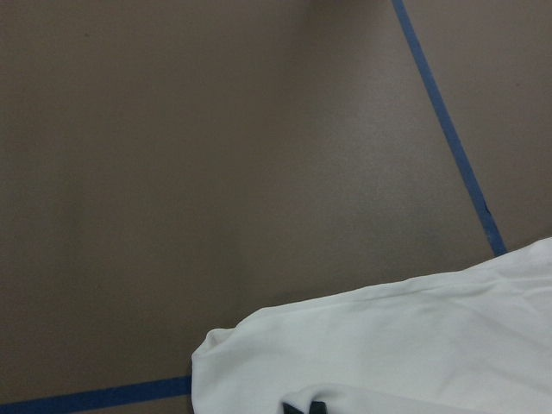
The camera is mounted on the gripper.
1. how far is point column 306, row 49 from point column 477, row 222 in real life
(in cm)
roughly 19.4 cm
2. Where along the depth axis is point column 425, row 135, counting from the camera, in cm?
It's 30.8 cm away.
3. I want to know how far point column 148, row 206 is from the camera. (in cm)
About 27.7 cm.
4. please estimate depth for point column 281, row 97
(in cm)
Depth: 31.9 cm.
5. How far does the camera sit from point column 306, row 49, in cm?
Approximately 34.1 cm.
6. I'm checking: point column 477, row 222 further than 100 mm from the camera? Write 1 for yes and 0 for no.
1
